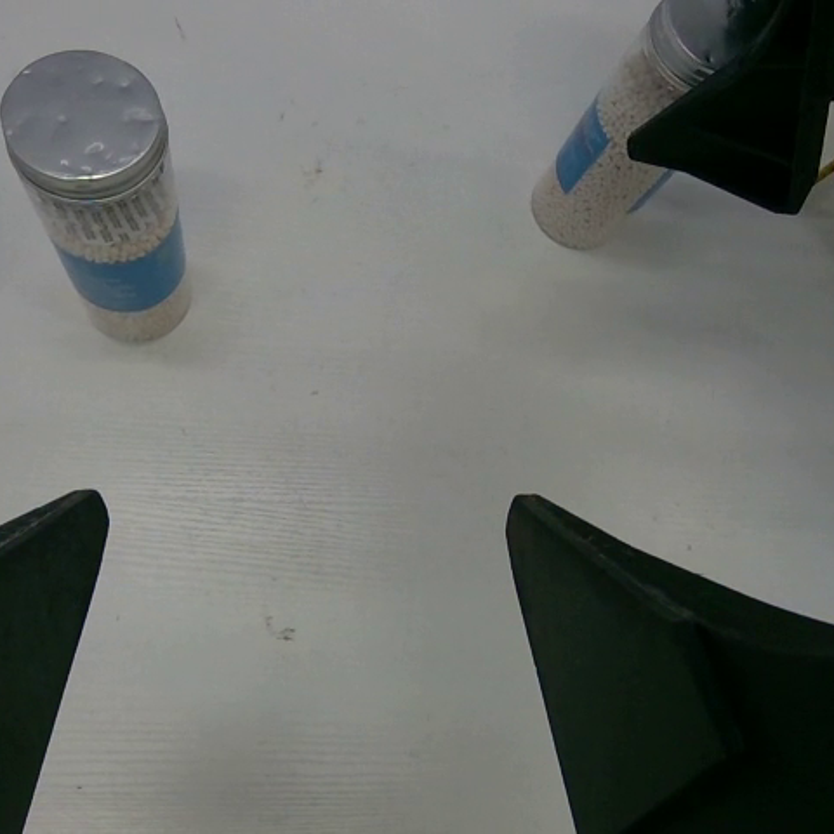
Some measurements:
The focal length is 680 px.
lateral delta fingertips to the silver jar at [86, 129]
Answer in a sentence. The side-to-side move that centers the gripper on the silver jar at [86, 129] is 8 centimeters left.
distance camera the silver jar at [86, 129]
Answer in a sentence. Relative to the camera, the silver jar at [86, 129] sits at a depth of 24 centimeters.
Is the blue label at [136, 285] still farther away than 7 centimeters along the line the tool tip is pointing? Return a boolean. True
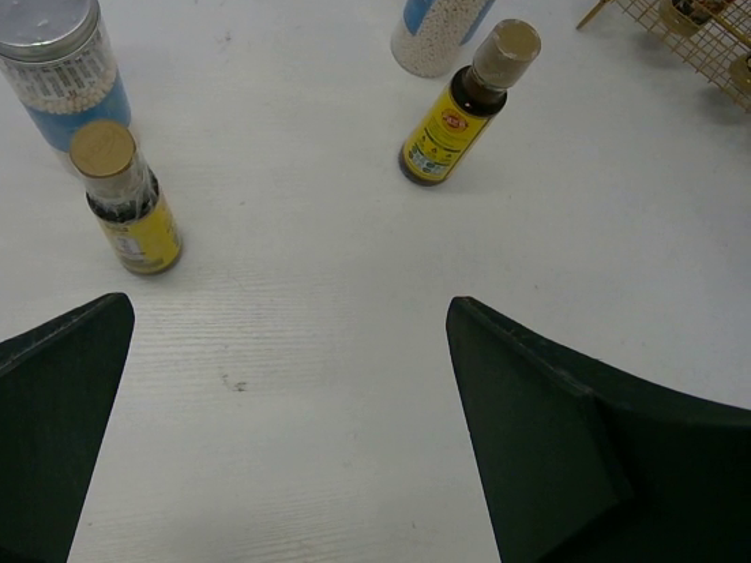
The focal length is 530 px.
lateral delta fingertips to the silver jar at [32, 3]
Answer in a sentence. The side-to-side move that centers the gripper on the silver jar at [32, 3] is 13 centimeters left.
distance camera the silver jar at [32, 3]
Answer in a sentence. Relative to the camera, the silver jar at [32, 3] sits at a depth of 25 centimeters.
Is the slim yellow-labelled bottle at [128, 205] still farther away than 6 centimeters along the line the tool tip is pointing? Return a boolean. True
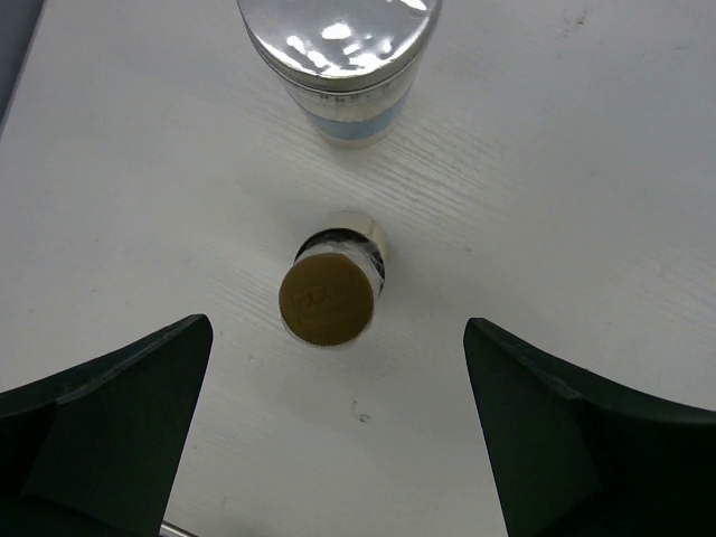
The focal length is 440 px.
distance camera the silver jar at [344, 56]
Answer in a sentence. Relative to the camera, the silver jar at [344, 56] sits at a depth of 12 centimeters.
